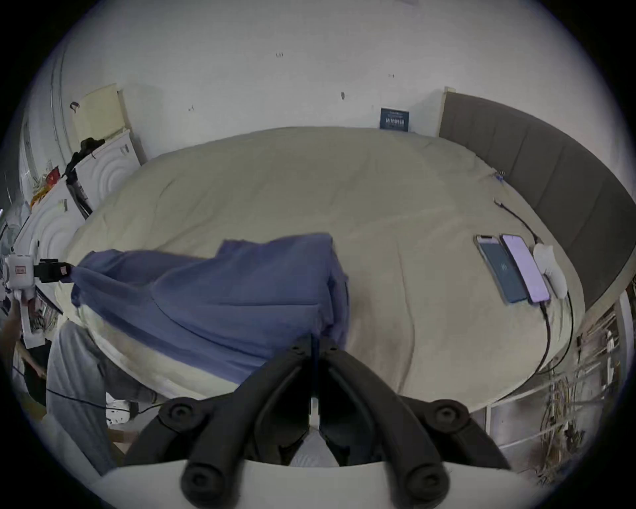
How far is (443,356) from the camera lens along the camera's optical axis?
16.2 centimetres

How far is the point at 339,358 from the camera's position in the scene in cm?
7.9

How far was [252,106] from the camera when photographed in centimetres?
85.0

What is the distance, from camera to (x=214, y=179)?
1.462 feet

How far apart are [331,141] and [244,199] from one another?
457 mm

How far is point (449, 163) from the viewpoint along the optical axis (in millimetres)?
463

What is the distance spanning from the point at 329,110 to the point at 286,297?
111.9 cm

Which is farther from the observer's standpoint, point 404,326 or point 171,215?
point 171,215

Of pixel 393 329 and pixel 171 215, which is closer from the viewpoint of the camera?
pixel 393 329

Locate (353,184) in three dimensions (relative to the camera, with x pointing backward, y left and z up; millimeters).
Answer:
(-374, -75, 148)

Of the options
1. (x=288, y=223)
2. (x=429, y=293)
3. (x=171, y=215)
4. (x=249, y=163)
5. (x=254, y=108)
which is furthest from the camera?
(x=254, y=108)

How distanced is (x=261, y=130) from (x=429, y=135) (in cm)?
105.2

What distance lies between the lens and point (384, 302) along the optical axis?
0.685ft

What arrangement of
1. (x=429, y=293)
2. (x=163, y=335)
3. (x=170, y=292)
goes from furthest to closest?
(x=429, y=293) → (x=170, y=292) → (x=163, y=335)

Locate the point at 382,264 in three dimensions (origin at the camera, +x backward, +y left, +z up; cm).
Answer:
(-24.4, -8.7, -1.3)

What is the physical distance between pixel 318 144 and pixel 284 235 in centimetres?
47.6

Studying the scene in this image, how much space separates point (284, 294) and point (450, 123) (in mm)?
1145

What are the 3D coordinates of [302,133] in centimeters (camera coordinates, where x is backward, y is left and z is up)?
(-77.3, 7.6, 58.0)

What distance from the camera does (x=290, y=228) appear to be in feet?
0.966

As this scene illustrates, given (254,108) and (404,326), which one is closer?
(404,326)

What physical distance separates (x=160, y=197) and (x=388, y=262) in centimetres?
62.6

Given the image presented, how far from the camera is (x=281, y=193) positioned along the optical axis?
0.363 m

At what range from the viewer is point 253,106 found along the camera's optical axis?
84.6 centimetres
